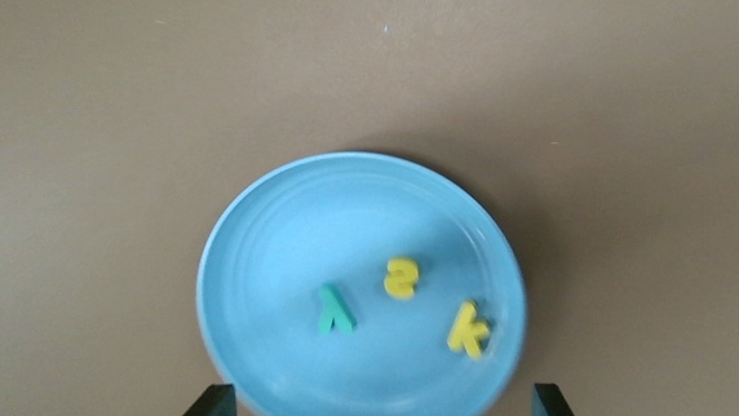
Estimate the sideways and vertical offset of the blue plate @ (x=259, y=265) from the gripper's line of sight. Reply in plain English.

To line the gripper up with the blue plate @ (x=259, y=265), it should move 9.0 cm left and 1.1 cm up.

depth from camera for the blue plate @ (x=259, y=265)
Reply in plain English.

Seen from the camera, the blue plate @ (x=259, y=265) lies at a depth of 31.5 cm.

